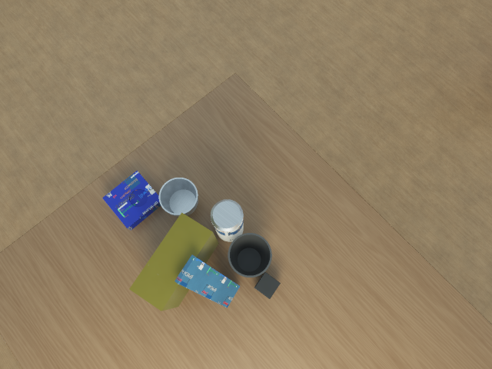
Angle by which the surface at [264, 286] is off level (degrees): 0°
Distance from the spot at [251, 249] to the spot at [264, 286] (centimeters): 8 centimeters
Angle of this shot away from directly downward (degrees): 17°
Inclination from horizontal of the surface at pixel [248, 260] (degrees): 0°
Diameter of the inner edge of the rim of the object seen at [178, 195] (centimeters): 7 centimeters
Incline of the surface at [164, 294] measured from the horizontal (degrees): 0°
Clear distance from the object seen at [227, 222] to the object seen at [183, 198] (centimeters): 5 centimeters
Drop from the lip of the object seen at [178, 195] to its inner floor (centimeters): 5 centimeters
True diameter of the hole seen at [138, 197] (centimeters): 4 centimeters
